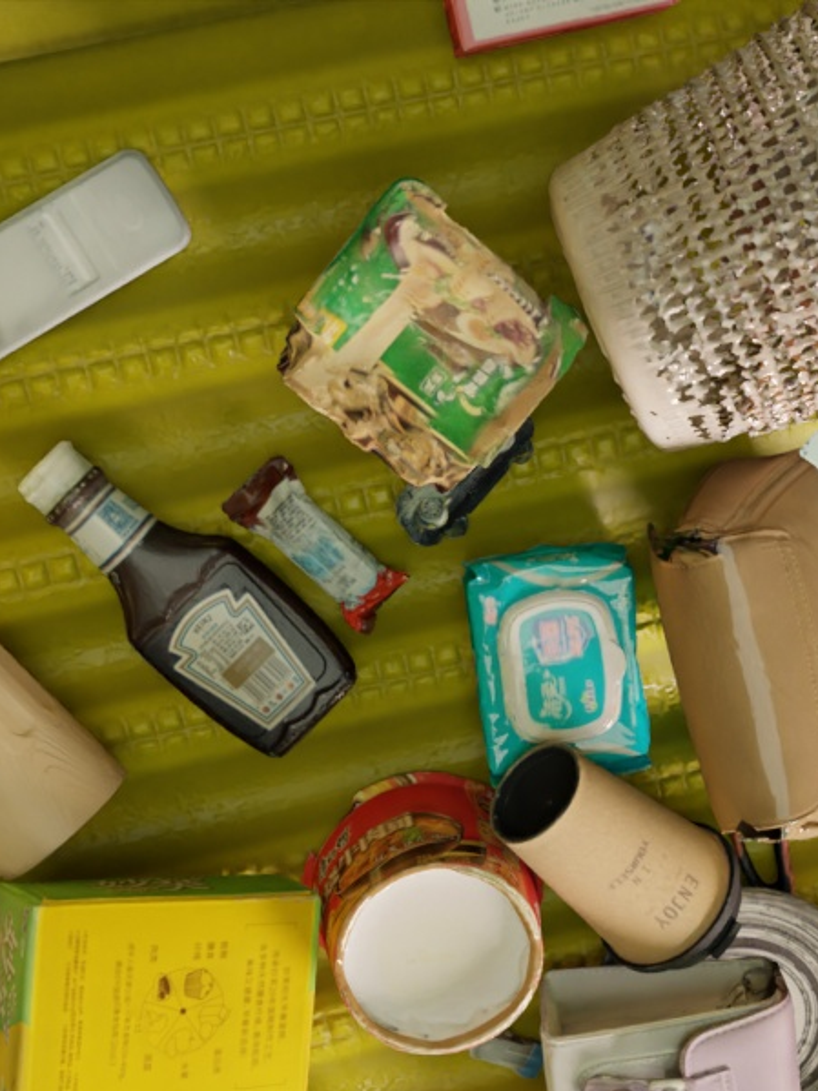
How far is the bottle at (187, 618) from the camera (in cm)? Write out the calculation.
Edge pixels: (48, 453), (318, 723)
True span parallel to the image plane ≈ 20.0 cm
Apparent span = √((318 − 48)² + (723 − 453)²) = 382 px
Focal length ≈ 1670 px
Distance = focal length × true span ÷ apparent span = 1670 × 20.0 ÷ 382 = 87.4 cm
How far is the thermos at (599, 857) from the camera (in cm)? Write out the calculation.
Edge pixels: (495, 788), (720, 919)
True span parallel to the image plane ≈ 14.1 cm
Apparent span = √((720 − 495)² + (919 − 788)²) = 260 px
Distance = focal length × true span ÷ apparent span = 1670 × 14.1 ÷ 260 = 90.6 cm
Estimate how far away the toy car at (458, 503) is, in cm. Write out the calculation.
Edge pixels: (397, 520), (533, 447)
True span parallel to the image plane ≈ 8.2 cm
Apparent span = √((533 − 397)² + (520 − 447)²) = 154 px
Distance = focal length × true span ÷ apparent span = 1670 × 8.2 ÷ 154 = 88.9 cm
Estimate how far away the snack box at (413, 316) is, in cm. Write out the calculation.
Edge pixels: (330, 264), (523, 427)
True span parallel to the image plane ≈ 12.6 cm
Apparent span = √((523 − 330)² + (427 − 264)²) = 253 px
Distance = focal length × true span ÷ apparent span = 1670 × 12.6 ÷ 253 = 83.2 cm
